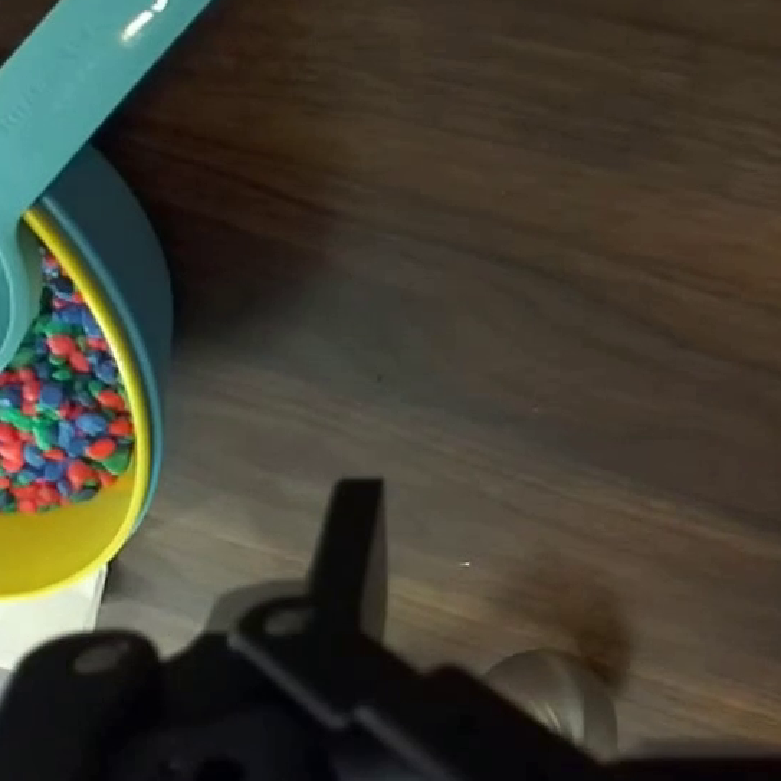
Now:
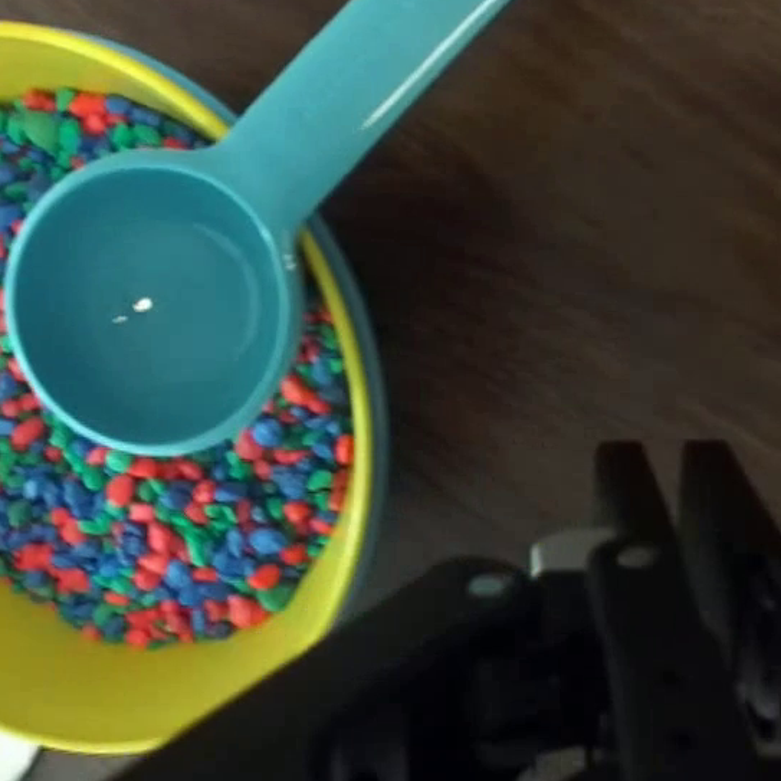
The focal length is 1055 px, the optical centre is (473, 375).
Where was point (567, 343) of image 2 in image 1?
[358, 20]
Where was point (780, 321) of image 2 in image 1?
out of view
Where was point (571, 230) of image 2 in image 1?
out of view
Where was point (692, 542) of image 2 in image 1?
on the gripper
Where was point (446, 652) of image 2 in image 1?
on the gripper
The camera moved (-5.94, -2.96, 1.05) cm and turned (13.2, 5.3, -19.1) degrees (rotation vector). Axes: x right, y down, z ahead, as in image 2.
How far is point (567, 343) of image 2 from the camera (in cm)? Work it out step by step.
Match in image 1: (358, 20)
Lens distortion: small
With the camera's turn undone = (358, 20) rotated by (-13.2, -5.3, 19.1) degrees = (347, 237)
Parallax in x = 347 - 567 = -220 px
Pixels from centre = 347 - 473 = -126 px
Depth = (focal length · move right - pixels from centre · move ahead) / parallax = (1055 · (-5.94) - (-126) · 1.05) / (-220) = (-6266.7 - (-132.3)) / (-220) = -6134.4 / (-220) = 27.9 cm
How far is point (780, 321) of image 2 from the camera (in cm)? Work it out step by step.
Match in image 1: out of view, so can't triangulate
Depth by eye ≈ 26.2 cm
